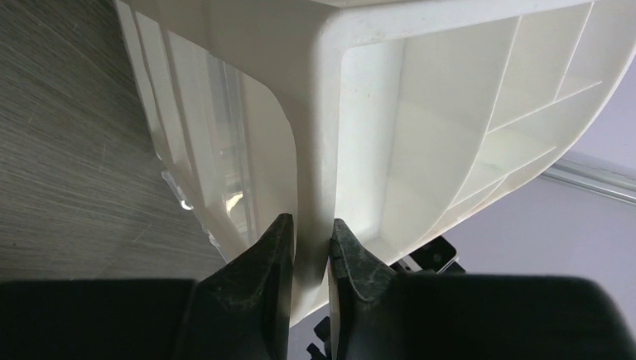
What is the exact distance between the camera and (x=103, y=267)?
0.35 metres

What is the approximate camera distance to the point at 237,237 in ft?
0.65

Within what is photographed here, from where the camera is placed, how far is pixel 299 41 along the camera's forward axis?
9.4cm

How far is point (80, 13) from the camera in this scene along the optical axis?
0.25 meters

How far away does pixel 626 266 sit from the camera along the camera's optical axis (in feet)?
1.75

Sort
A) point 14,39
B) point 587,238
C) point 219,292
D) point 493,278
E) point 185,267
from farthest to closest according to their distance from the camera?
point 587,238
point 185,267
point 14,39
point 219,292
point 493,278

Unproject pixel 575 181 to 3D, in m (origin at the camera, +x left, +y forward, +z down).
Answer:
(-0.396, 0.549, 0.003)

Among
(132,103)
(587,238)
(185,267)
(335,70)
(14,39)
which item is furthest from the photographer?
(587,238)

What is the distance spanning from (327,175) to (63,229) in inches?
11.15

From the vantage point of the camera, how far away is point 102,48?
0.27 m

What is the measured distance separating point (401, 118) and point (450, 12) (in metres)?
0.15

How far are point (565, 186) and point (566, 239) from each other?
87mm

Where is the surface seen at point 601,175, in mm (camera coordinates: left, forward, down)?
(-423, 533, -7)

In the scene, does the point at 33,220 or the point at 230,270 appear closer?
the point at 230,270

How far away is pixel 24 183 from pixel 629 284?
74.2 cm

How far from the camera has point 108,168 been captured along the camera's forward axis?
1.029 feet

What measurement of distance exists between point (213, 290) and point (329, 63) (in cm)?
6.2

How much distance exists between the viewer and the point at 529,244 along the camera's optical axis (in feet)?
1.86

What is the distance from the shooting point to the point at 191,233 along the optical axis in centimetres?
46.6

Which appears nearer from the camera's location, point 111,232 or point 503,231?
point 111,232

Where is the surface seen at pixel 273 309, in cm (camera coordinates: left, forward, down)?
(1.1, 8.4, 3.1)

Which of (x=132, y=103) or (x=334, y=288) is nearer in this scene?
(x=334, y=288)
